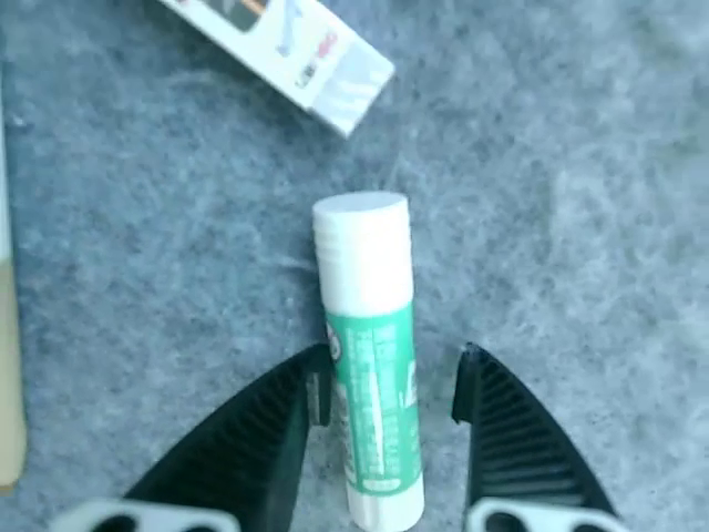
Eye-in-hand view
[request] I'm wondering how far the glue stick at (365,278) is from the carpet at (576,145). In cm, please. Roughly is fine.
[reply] 6 centimetres
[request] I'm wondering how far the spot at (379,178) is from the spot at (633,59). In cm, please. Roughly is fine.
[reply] 6 centimetres
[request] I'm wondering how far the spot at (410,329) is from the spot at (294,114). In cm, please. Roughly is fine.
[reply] 5 centimetres
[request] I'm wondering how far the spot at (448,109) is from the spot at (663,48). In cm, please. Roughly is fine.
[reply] 5 centimetres
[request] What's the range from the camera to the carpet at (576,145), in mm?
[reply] 112 millimetres
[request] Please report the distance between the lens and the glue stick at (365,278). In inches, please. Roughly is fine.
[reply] 4 inches
